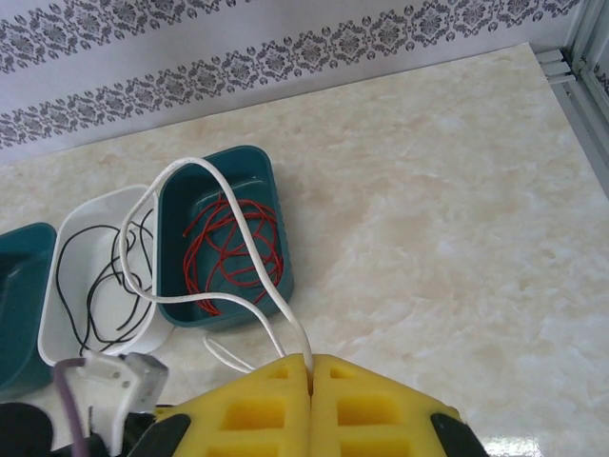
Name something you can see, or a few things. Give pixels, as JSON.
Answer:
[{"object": "whitish strand", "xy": [296, 323]}]

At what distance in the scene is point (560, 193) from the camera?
441 millimetres

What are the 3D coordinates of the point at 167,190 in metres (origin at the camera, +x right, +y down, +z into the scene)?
(-0.193, -0.059, 0.528)

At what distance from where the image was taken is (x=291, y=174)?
1.847 feet

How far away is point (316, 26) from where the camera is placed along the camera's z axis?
545mm

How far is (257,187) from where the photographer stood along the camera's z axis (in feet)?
1.839

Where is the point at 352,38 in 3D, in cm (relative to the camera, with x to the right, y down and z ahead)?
(7.2, -29.2, 56.1)

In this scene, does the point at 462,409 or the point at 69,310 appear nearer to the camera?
the point at 462,409

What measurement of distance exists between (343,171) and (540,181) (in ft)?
0.824

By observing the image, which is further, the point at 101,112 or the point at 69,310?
the point at 101,112

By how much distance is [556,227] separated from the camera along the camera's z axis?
424 mm

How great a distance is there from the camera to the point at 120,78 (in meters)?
0.614

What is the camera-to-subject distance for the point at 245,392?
7.1cm

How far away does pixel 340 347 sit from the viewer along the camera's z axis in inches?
16.63

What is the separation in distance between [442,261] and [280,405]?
406 mm

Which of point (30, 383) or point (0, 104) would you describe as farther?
point (0, 104)

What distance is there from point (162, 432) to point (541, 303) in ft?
1.415

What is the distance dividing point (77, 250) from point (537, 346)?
60.7cm
